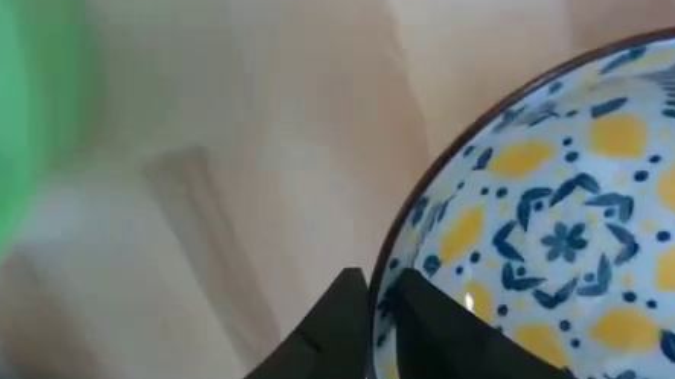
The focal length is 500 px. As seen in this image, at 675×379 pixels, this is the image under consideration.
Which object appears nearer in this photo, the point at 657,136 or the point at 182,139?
the point at 657,136

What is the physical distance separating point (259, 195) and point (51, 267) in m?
0.082

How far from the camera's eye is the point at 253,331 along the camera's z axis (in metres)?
0.175

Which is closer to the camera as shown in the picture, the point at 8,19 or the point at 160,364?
the point at 8,19

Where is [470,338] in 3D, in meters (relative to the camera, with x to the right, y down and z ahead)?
(0.020, 0.022, 0.073)

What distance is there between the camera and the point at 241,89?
5.72 inches

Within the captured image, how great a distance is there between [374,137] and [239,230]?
0.174ft

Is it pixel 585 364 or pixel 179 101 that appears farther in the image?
pixel 179 101

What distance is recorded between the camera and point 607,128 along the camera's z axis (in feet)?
0.372

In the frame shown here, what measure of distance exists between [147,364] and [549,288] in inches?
5.69

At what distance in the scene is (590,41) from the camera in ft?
0.438

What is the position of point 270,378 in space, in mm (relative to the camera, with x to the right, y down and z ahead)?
(-8, 23, 61)

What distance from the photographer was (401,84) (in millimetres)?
141

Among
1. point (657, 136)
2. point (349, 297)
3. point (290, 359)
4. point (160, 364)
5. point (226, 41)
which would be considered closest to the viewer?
point (290, 359)

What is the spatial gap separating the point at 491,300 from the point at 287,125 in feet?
0.246

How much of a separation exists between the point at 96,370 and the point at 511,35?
186 millimetres

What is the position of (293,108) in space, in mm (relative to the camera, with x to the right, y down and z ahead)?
(-13, -23, 146)

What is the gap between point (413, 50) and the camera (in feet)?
0.452

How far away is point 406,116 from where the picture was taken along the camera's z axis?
0.144 metres

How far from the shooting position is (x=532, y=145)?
11.4 cm

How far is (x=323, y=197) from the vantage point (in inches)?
6.10

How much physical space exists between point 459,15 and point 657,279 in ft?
0.279

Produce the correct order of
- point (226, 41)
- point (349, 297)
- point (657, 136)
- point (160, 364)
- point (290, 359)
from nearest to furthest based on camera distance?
point (290, 359)
point (349, 297)
point (657, 136)
point (226, 41)
point (160, 364)
